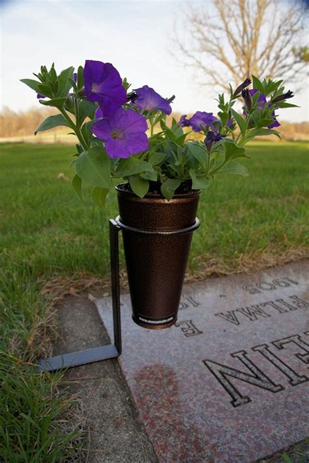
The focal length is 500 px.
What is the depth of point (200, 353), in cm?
75.5
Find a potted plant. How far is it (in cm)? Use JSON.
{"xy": [152, 165], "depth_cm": 63.0}
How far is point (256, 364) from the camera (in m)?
0.732
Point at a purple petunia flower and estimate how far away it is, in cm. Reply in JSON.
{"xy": [122, 133], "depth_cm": 56.5}
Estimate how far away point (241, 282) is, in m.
0.998
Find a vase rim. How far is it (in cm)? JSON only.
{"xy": [156, 194], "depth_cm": 64.7}
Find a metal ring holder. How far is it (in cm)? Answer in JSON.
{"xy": [116, 305], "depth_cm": 74.2}
